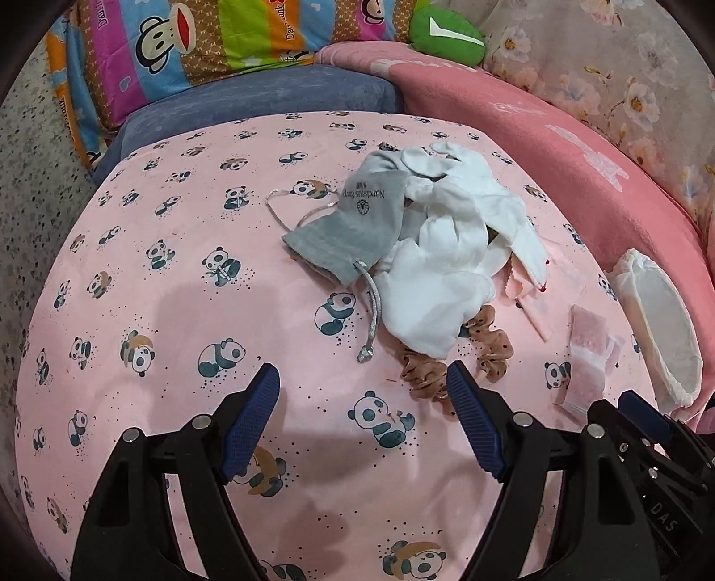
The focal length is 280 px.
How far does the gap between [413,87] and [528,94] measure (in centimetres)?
58.2

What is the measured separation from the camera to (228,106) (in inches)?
15.74

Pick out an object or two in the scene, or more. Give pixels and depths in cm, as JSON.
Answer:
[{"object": "grey drawstring pouch", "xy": [357, 223], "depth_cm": 19.7}, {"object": "blue cushion", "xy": [267, 101], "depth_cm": 44.1}]

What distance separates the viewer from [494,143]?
382 millimetres

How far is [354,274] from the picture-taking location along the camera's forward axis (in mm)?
159

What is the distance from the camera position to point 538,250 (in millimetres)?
186

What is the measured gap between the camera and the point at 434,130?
0.36 meters

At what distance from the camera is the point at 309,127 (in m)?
0.32

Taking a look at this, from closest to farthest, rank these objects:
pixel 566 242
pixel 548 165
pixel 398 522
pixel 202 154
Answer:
pixel 398 522
pixel 566 242
pixel 202 154
pixel 548 165

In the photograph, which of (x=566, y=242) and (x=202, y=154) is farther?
(x=202, y=154)

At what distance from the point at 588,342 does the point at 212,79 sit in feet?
3.33

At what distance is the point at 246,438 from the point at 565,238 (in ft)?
1.11

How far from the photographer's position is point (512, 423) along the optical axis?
0.225 ft

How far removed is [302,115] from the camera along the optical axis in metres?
0.35

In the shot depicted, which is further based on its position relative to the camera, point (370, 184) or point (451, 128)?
point (451, 128)

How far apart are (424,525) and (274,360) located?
0.13m

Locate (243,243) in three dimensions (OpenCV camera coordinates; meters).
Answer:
(-0.093, -0.039, 0.196)

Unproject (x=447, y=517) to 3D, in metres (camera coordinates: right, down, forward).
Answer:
(0.045, 0.120, 0.106)
